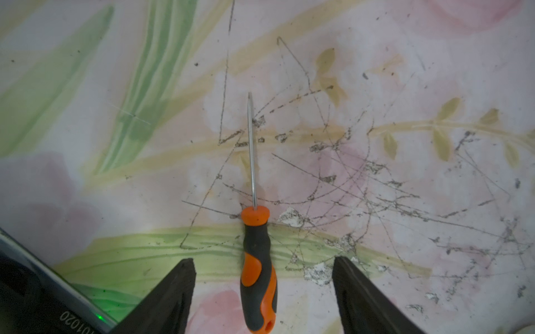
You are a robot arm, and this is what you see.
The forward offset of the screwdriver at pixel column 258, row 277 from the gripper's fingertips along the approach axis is 1.5 centimeters.
